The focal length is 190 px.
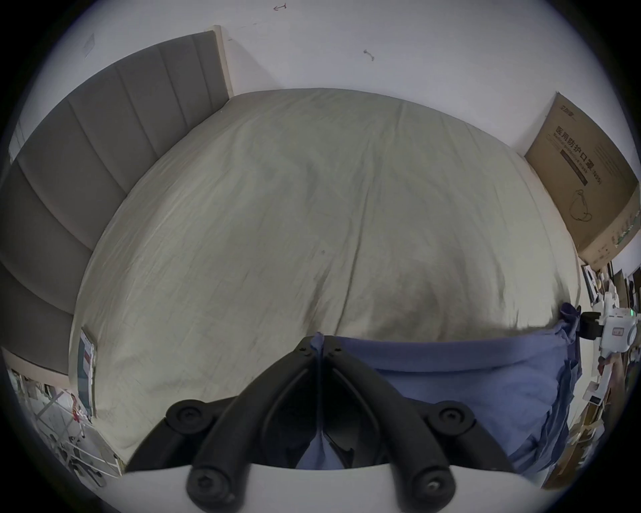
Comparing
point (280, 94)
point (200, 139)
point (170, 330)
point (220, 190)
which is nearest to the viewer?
point (170, 330)

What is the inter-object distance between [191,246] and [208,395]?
0.184m

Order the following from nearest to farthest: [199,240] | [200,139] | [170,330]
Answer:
[170,330], [199,240], [200,139]

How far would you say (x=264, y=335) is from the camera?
0.170 m

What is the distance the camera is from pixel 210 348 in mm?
161

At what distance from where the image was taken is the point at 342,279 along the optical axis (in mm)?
197

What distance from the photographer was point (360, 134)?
13.53 inches

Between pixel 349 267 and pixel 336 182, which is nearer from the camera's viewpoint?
pixel 349 267

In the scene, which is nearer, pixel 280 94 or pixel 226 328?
pixel 226 328

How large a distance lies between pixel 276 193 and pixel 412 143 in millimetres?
324

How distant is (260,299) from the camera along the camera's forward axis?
187mm

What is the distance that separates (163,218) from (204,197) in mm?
86

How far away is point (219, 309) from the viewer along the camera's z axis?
0.180 m

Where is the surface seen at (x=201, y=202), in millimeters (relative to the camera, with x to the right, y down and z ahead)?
(-187, -87, 253)

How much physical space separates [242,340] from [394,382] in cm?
15.3

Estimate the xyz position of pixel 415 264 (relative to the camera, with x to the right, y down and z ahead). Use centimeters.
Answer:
(11.2, 0.8, 20.6)

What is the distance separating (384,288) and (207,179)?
33.1 cm

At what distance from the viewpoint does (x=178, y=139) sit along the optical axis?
1.316 ft

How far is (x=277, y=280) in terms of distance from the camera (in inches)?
7.73

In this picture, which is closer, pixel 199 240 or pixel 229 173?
pixel 199 240

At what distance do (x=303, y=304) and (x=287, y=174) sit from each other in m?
0.200

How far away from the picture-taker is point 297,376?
71 millimetres

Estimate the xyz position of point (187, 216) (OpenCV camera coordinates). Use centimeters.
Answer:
(-20.4, -6.3, 24.1)
